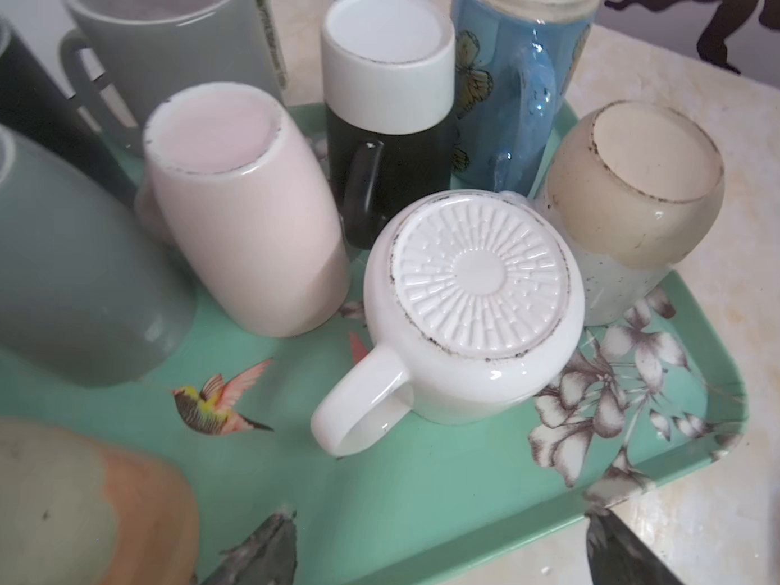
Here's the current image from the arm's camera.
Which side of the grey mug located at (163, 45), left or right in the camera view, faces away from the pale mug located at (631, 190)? left
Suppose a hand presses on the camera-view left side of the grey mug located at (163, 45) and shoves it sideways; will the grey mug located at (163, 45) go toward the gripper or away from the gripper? toward the gripper
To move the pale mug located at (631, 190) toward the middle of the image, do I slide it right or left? left
